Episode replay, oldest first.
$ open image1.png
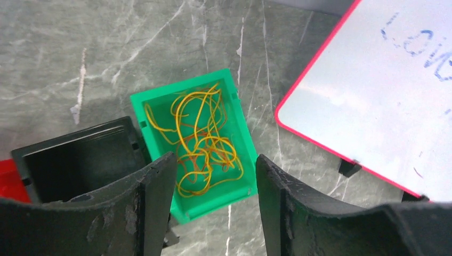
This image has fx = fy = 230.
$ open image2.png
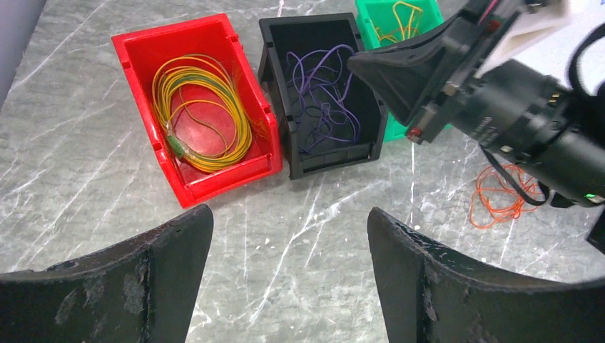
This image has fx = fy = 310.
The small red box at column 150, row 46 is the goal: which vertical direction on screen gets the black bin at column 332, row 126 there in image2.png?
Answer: up
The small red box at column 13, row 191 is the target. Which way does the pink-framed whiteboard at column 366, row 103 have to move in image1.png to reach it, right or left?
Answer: left
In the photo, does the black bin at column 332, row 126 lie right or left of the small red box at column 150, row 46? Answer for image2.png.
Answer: right
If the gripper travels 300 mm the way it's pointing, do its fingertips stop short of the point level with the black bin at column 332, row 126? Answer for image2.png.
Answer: no
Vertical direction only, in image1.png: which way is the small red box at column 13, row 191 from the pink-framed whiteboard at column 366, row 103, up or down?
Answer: down
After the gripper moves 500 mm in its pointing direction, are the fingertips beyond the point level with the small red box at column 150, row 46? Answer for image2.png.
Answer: yes
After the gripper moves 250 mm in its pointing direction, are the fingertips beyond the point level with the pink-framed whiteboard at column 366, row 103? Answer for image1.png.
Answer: yes
